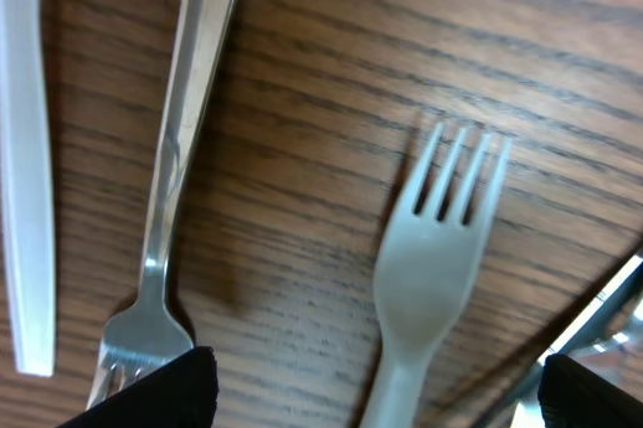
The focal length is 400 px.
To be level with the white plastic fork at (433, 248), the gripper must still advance 20 millimeters.
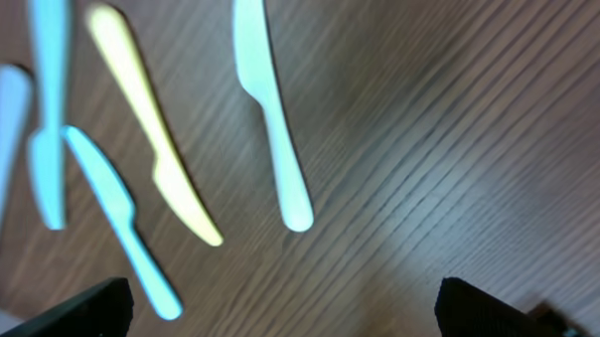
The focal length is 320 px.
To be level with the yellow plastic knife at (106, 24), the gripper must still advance 140 millimeters.
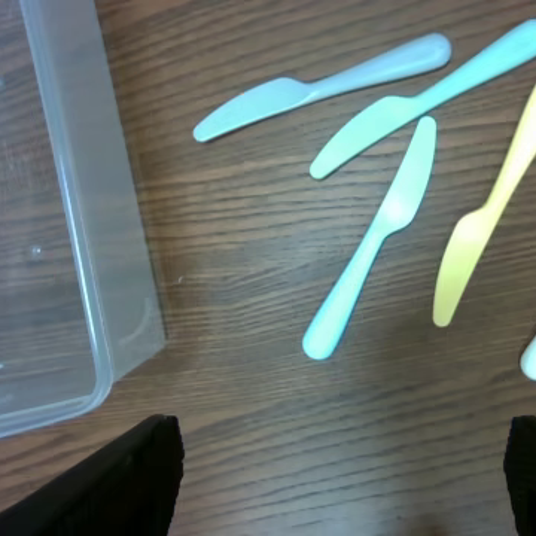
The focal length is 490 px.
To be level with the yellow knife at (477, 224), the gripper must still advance 219 millimeters.
